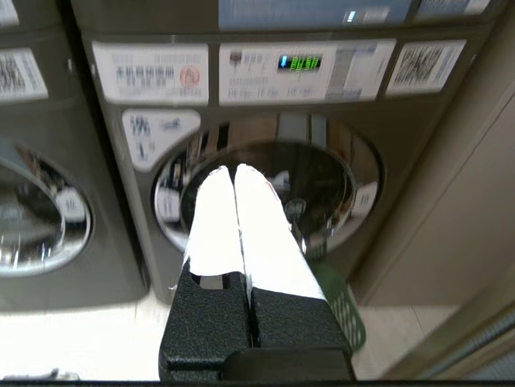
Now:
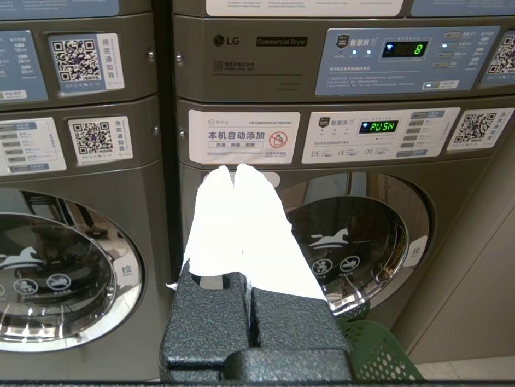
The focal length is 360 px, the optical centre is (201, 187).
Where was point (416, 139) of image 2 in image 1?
[346, 78]
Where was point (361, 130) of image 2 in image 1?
[279, 65]
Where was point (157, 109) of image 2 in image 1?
[65, 41]
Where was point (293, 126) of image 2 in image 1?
[202, 61]
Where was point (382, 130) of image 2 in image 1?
[304, 66]
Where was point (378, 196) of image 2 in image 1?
[313, 140]
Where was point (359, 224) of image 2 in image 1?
[300, 167]
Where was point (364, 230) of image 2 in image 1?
[308, 173]
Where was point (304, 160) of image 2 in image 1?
[221, 99]
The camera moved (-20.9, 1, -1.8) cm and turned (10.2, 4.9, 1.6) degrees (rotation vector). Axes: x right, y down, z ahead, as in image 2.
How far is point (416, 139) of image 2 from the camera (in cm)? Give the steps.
Same point in image 1: (346, 78)
Lens distortion: small
Without the rotation = (346, 78) rotated by (-10.2, -4.9, -1.6) degrees = (305, 144)
Disparity in x = 305 − 416 = -111 px
Pixels from centre = 305 − 201 = 104 px
Depth = (focal length × move right − pixels from centre × move ahead) ÷ disparity = (360 × (-20.9) − 104 × (-1.8)) ÷ (-111) = (-7524 − (-187.2)) ÷ (-111) = -7336.8 ÷ (-111) = 66.1 cm
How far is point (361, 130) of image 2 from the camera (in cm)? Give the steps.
Same point in image 1: (279, 65)
Lens distortion: small
Without the rotation = (279, 65) rotated by (-10.2, -4.9, -1.6) degrees = (242, 133)
Disparity in x = 242 − 361 = -119 px
Pixels from centre = 242 − 201 = 41 px
Depth = (focal length × move right − pixels from centre × move ahead) ÷ disparity = (360 × (-20.9) − 41 × (-1.8)) ÷ (-119) = (-7524 − (-73.8)) ÷ (-119) = -7450.2 ÷ (-119) = 62.6 cm
